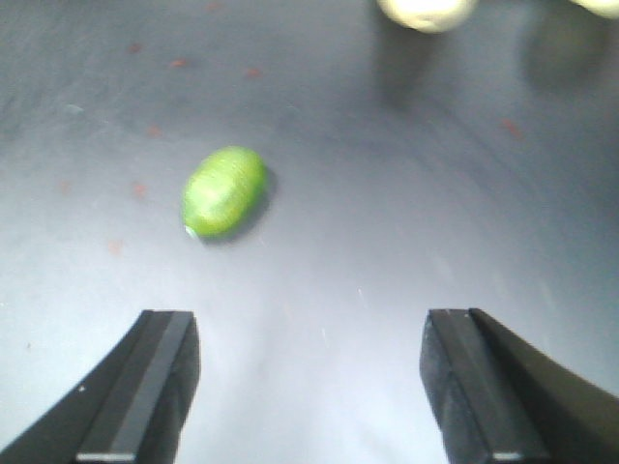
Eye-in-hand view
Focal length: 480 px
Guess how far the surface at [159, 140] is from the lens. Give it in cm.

Depth: 43.6 centimetres.

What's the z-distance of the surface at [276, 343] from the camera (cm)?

Roughly 37.2 centimetres from the viewpoint.

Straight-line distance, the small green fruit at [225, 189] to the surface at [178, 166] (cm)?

Just about 8.0 centimetres.

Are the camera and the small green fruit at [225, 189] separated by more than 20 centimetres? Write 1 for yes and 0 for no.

1

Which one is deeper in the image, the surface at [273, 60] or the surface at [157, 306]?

the surface at [273, 60]

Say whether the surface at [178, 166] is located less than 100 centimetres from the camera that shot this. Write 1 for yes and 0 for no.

1

